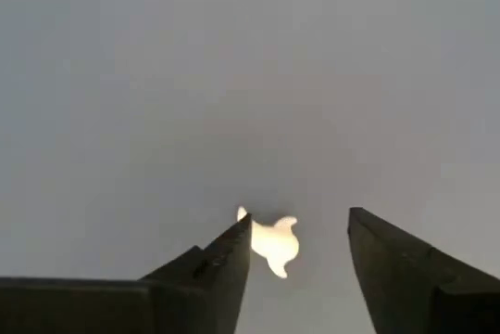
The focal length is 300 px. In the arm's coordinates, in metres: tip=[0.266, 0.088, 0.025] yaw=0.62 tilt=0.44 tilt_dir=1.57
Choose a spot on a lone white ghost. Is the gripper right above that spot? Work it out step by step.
Lone white ghost: pixel (275, 243)
Spot straight below the gripper: (266, 209)
Offset right in the picture ≈ 0.003 m
Offset up in the picture ≈ -0.015 m
Picture right, in the arm's axes = (cos(yaw), sin(yaw)) = (cos(0.62), sin(0.62)) = (0.814, 0.581)
Picture up, in the arm's axes = (-sin(yaw), cos(yaw)) = (-0.581, 0.814)
Move = offset right * picture right + offset up * picture up = 0.003 * (0.814, 0.581) + (-0.015) * (-0.581, 0.814) = (0.011, -0.010) m
New position = tip + move = (0.266, 0.088) + (0.011, -0.010) = (0.277, 0.078) m
Distance to move = sqrt(0.011^2 + (-0.010)^2) = 0.015 m
Lined up (within 0.02 m)? 0.015 < 0.02, so yes
